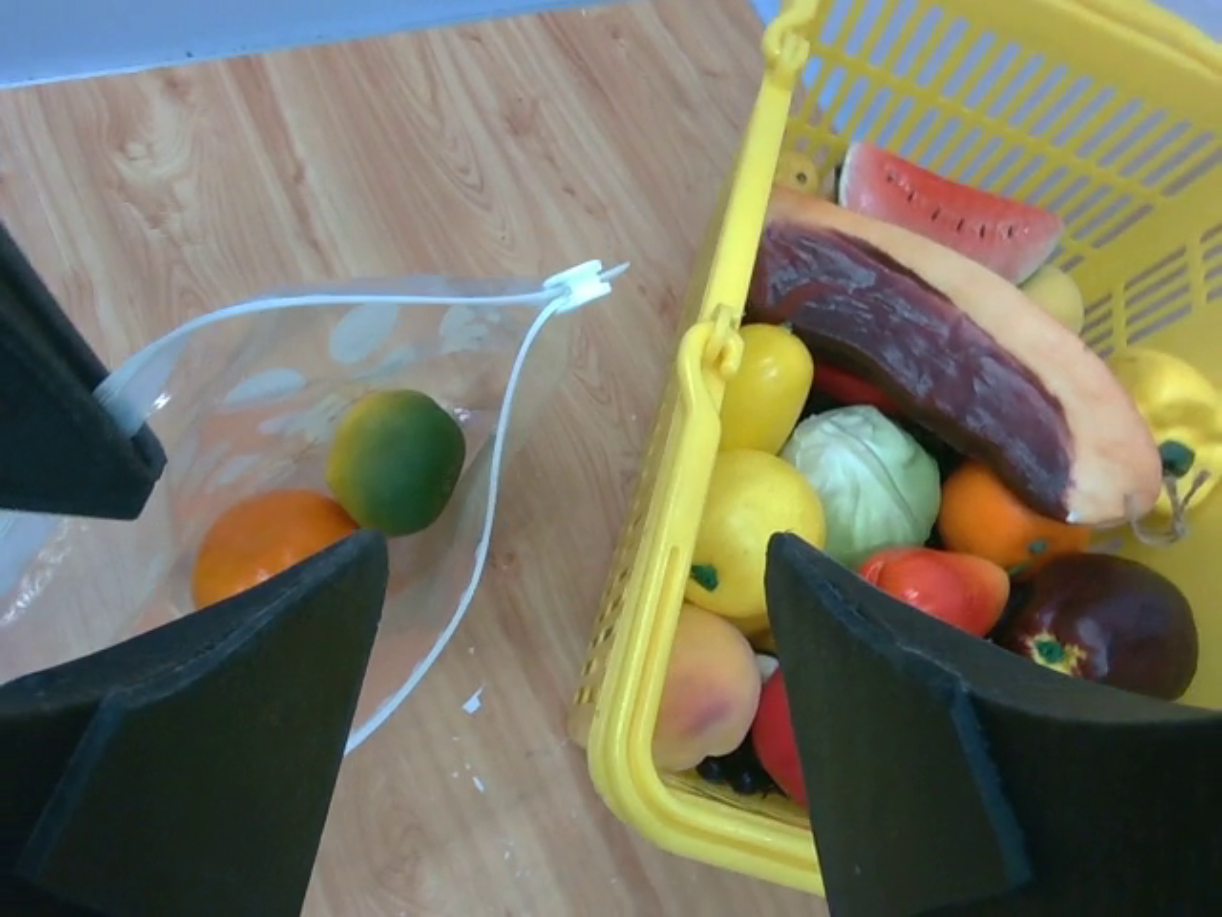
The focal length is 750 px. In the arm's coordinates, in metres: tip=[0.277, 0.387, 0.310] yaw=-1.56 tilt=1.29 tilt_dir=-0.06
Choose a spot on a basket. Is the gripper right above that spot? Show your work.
Basket: at (1024, 100)
Where the gripper would land: (456, 697)
Error right in the image ≈ 0.281 m
Error up in the image ≈ 0.317 m
Image right, in the arm's axes = (cos(yaw), sin(yaw)) = (cos(-1.56), sin(-1.56)) = (0.011, -1.000)
Image up, in the arm's axes = (-sin(yaw), cos(yaw)) = (1.000, 0.011)
Move = error right × image right + error up × image up = 0.281 × (0.011, -1.000) + 0.317 × (1.000, 0.011) = (0.320, -0.278) m
Target = tip + move = (0.277, 0.387) + (0.320, -0.278) = (0.597, 0.109) m
Length of the move = √(0.320² + (-0.278)²) = 0.424 m
Lined up (within 0.02 m)? 0.424 ≥ 0.02, so no
